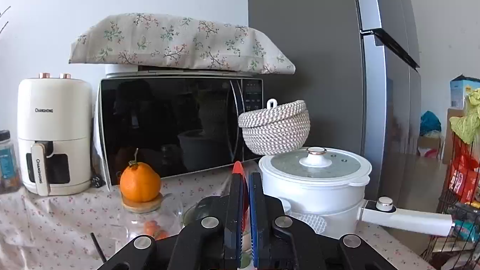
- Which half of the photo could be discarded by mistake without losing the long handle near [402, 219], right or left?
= left
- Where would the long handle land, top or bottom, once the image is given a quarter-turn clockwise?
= bottom
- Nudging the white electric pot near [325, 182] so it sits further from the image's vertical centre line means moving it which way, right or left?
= right
